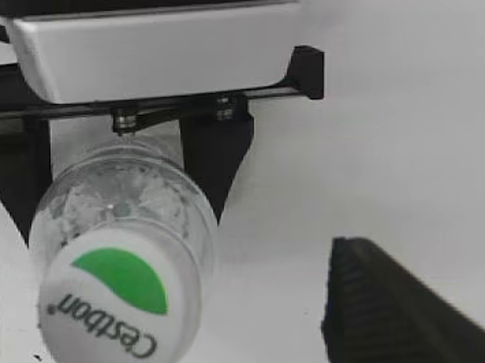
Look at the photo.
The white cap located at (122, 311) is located 2.0 cm from the end effector's fingertips.
